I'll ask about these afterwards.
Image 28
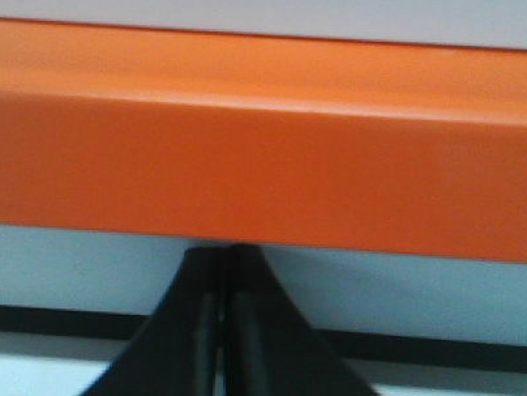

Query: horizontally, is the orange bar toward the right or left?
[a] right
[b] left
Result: a
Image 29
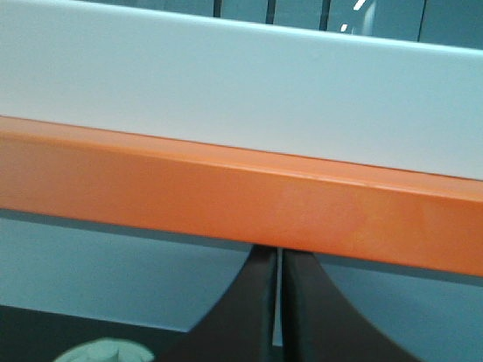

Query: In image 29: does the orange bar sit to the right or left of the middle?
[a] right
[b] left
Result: a
